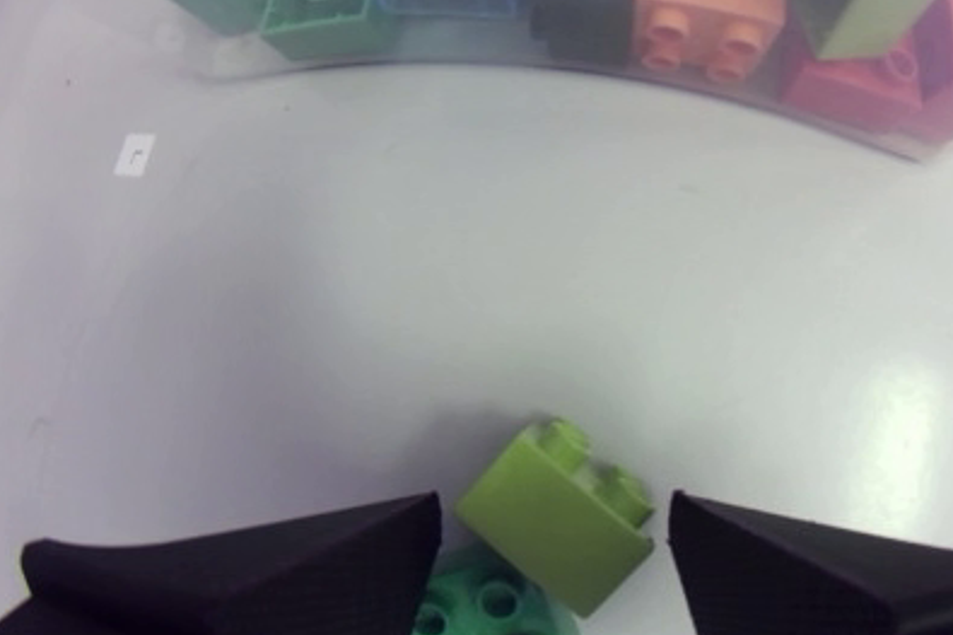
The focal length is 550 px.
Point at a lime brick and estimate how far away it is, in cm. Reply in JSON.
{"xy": [556, 517], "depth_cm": 10.2}
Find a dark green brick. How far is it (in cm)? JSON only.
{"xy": [500, 628], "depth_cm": 10.6}
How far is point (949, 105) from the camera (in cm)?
8.4
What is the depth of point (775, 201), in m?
0.121
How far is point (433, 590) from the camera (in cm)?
11.1
